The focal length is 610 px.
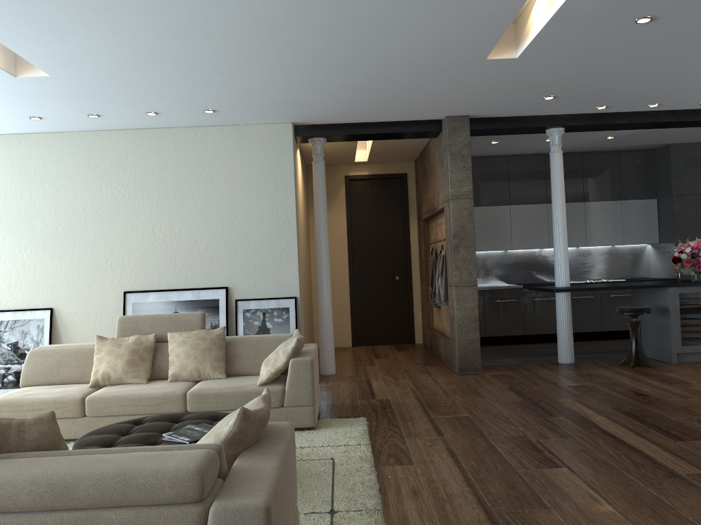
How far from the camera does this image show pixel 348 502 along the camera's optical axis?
3.26 metres

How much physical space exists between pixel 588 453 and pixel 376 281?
621 cm

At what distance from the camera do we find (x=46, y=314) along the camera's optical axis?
22.6ft

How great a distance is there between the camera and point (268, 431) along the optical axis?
8.63 feet

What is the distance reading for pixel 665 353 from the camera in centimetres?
724

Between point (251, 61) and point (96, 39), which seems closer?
point (96, 39)

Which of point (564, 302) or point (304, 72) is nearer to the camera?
point (304, 72)

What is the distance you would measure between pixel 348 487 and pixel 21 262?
5227mm

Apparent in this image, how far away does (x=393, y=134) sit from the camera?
7.39m

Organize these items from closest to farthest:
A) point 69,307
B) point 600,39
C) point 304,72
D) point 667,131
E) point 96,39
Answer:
point 96,39 → point 600,39 → point 304,72 → point 69,307 → point 667,131

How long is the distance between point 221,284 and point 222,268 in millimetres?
173

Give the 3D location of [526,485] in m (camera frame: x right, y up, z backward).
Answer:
(1.00, -1.27, -3.45)

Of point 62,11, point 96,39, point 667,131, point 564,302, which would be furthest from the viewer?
point 667,131

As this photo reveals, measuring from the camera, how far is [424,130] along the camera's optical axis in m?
7.31

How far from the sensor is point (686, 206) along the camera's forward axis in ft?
30.7

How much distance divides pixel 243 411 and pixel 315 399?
2698 millimetres

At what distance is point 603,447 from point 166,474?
325 cm

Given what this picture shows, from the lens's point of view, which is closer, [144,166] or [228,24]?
[228,24]

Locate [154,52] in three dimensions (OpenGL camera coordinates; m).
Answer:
(-1.50, 1.60, -4.63)

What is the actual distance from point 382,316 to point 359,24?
627 cm

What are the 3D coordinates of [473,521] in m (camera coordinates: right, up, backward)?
(0.61, -1.28, -3.00)

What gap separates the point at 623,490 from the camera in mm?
3310

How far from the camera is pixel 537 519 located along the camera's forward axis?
2.98m
